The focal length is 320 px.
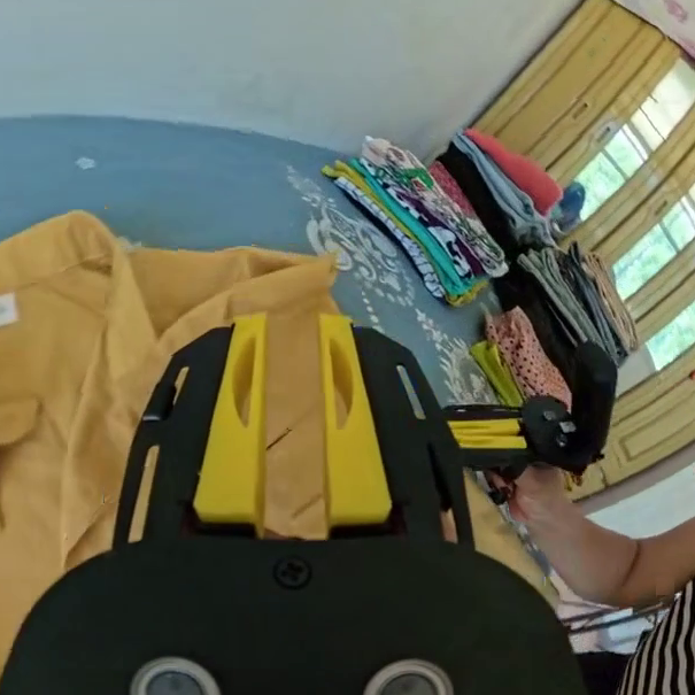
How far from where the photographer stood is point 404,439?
81 millimetres

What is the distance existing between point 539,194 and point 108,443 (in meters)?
1.266

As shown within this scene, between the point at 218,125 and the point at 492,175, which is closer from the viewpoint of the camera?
the point at 218,125

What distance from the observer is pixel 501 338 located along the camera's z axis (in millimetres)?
695

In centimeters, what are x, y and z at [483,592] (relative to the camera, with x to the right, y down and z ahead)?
(2.7, 4.5, 4.9)

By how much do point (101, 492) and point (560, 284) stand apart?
1.205 m

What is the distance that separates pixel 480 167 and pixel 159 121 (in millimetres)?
988

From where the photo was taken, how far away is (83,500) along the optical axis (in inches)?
5.97

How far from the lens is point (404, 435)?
0.268ft

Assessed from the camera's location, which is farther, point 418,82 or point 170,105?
point 418,82

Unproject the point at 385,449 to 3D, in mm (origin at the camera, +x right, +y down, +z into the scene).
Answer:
(10, 25, 78)

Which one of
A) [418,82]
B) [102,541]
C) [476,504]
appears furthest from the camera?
[418,82]

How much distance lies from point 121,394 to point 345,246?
1.525 feet

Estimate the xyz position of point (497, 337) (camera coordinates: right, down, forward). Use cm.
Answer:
(34.1, -2.0, 69.9)

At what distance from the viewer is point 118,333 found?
214mm

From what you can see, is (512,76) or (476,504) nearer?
(476,504)

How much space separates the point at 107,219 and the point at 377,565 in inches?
15.52

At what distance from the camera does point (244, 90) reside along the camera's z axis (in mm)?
514

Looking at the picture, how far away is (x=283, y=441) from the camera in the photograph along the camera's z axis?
10.89 inches

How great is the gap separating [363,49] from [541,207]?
0.763 meters

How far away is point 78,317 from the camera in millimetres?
207

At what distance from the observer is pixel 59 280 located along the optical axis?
0.204m

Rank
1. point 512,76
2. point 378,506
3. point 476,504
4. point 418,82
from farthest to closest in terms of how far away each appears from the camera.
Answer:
point 512,76 → point 418,82 → point 476,504 → point 378,506
